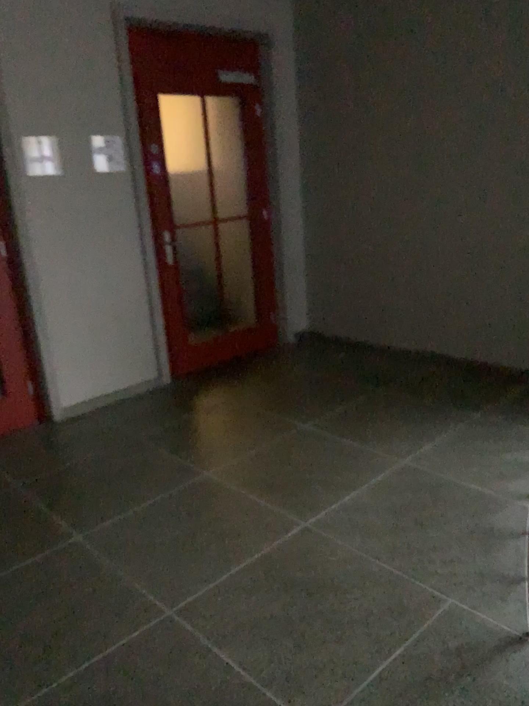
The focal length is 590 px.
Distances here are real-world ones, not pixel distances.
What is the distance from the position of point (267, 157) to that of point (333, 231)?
791mm

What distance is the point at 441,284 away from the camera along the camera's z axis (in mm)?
4172

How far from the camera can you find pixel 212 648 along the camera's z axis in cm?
186

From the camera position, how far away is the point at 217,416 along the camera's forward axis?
3.64 m

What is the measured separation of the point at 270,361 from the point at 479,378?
60.6 inches

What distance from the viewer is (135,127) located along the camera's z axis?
3.87m

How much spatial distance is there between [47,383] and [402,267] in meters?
2.62

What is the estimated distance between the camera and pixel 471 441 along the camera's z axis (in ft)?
10.1

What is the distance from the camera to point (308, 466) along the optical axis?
2.95 meters

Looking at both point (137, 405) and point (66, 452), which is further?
point (137, 405)

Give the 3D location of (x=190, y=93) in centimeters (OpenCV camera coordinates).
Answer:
(-52, -178, 419)

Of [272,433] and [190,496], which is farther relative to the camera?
[272,433]

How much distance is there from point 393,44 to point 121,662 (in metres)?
3.94

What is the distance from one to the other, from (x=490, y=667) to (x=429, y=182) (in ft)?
10.3

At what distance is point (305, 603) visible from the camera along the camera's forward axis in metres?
2.01

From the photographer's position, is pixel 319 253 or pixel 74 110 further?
pixel 319 253

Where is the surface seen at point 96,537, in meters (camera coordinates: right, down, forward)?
(-0.70, 0.81, 2.48)

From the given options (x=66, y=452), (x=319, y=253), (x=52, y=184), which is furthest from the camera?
(x=319, y=253)

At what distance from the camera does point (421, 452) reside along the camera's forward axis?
301 cm

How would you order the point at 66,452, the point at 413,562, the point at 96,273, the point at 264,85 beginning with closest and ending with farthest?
the point at 413,562 < the point at 66,452 < the point at 96,273 < the point at 264,85

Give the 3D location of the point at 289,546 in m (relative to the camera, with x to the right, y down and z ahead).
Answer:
(0.10, 0.79, 2.33)

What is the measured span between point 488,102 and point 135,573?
3307 mm

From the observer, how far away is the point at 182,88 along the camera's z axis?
413 centimetres
